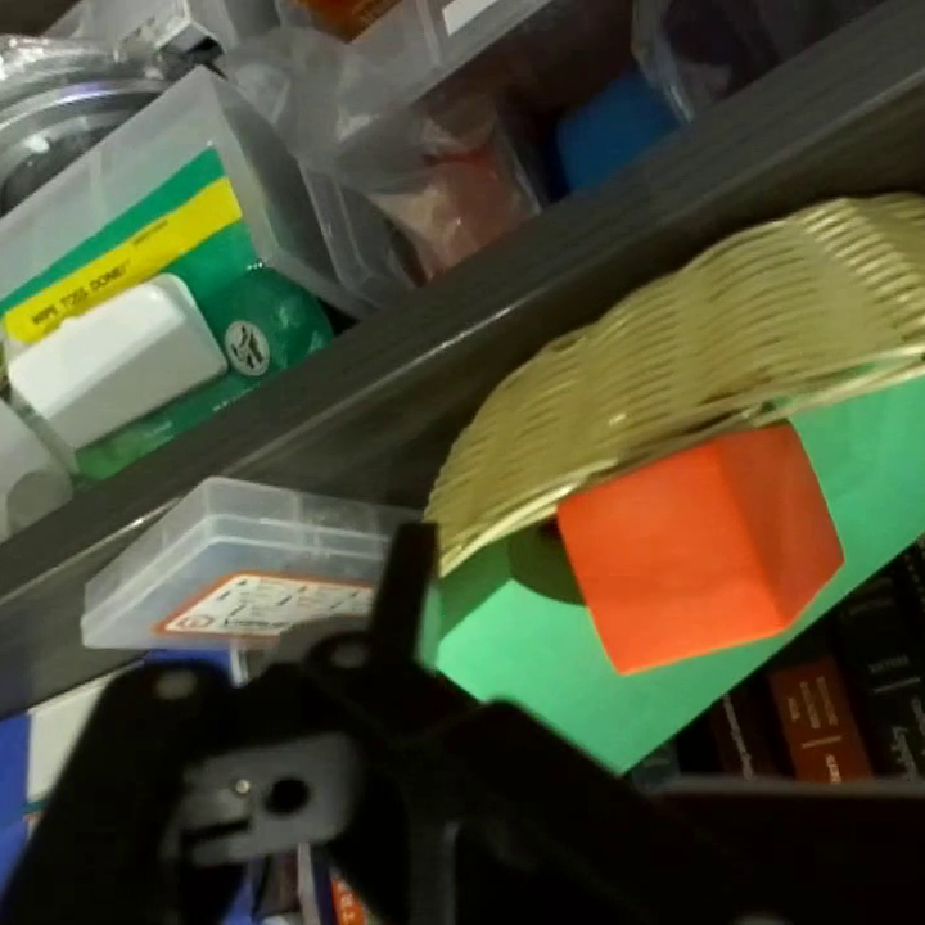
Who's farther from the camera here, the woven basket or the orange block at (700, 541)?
woven basket
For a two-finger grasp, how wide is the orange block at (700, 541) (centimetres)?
3.7
